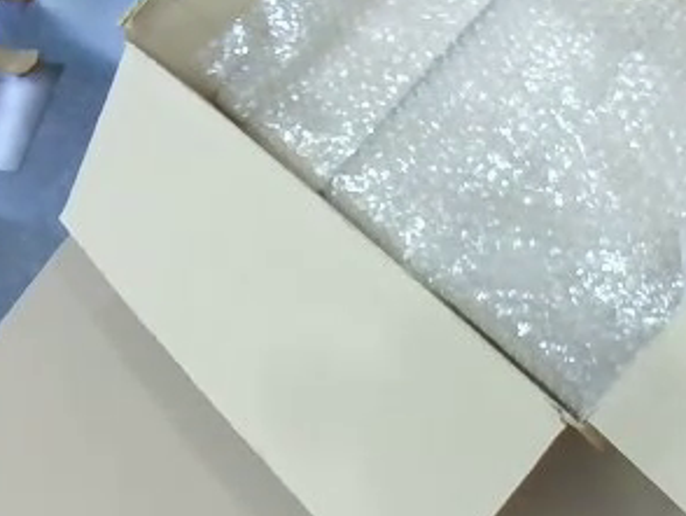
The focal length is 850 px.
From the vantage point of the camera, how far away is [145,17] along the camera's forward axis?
512 millimetres

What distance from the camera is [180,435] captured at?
51.4 centimetres

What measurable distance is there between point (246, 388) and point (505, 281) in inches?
5.82

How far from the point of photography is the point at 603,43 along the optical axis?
469 millimetres

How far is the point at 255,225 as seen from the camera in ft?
1.42

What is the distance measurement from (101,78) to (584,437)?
5.805 feet

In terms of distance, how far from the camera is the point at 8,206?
193.7cm

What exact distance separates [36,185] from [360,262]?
1708 mm

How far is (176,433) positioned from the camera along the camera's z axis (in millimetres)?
516

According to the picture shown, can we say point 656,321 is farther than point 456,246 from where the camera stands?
No

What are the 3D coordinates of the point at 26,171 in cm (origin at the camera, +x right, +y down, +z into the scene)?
(-76.3, -22.2, 195.5)

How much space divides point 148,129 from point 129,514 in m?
0.24

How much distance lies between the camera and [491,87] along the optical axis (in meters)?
0.49

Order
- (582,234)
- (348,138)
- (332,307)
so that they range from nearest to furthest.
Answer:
(332,307) < (582,234) < (348,138)

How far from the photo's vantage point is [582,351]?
41.3 cm

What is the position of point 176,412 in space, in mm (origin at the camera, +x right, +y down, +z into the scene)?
(-105, 96, 520)

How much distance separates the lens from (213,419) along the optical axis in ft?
1.67

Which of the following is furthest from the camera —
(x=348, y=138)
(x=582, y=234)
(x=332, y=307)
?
(x=348, y=138)

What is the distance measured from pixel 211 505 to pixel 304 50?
0.963 feet

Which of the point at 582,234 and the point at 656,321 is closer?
the point at 656,321

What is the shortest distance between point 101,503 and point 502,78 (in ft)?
1.21

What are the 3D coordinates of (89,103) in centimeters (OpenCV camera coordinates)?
(-59.8, -37.7, 194.1)
